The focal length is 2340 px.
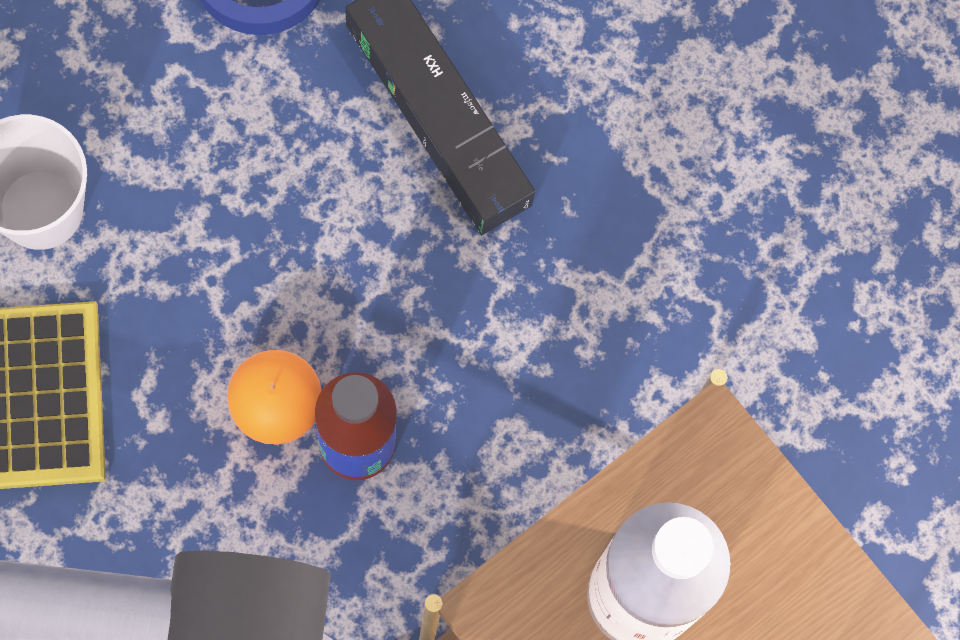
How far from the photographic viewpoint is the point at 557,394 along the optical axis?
5.572 feet

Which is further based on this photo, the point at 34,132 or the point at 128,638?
the point at 34,132

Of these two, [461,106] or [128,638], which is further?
[461,106]

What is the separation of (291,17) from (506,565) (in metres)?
0.534

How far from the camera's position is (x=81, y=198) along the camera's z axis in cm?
163.4

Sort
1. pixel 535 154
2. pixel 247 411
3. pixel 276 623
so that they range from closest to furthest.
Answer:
pixel 276 623, pixel 247 411, pixel 535 154

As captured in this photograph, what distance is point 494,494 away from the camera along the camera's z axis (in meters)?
1.679

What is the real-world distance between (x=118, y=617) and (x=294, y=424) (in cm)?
61.2

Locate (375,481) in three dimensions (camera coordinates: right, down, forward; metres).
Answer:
(-0.075, 0.116, 1.677)

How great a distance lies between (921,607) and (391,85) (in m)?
0.539

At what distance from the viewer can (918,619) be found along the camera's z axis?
1.387 metres

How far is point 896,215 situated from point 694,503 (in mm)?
431

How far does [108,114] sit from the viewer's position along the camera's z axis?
5.691 ft

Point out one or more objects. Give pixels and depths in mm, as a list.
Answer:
- cup [40, 181]: 1716 mm
- bottle [658, 574]: 1213 mm

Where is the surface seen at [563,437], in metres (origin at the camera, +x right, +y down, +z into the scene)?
(0.060, 0.085, 1.691)

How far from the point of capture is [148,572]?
165.5 centimetres

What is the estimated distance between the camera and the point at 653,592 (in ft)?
4.017

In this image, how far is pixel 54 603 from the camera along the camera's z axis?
3.421 feet
